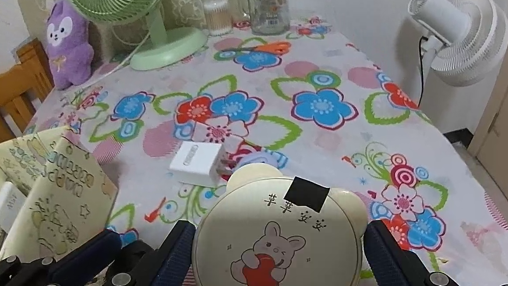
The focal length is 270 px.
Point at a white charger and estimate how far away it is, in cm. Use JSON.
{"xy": [195, 163], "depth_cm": 24.4}
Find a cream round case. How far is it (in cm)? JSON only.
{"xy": [278, 250], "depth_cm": 10.8}
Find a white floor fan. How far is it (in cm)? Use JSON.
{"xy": [470, 30], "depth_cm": 49.5}
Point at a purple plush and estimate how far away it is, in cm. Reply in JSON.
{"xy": [69, 52], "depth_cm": 42.7}
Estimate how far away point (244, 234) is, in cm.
11.2
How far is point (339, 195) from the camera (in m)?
0.122
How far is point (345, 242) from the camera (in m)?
0.108
